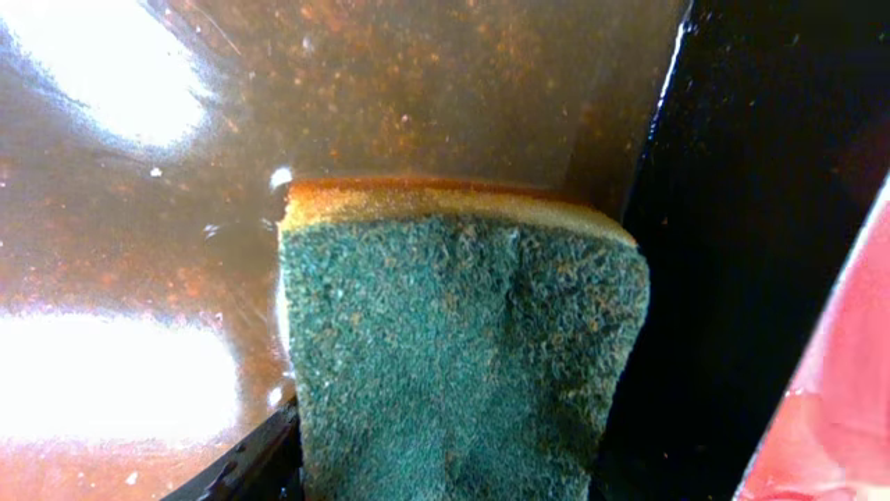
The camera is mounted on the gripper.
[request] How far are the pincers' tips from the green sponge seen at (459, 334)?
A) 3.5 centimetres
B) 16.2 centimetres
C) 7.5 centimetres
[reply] A)
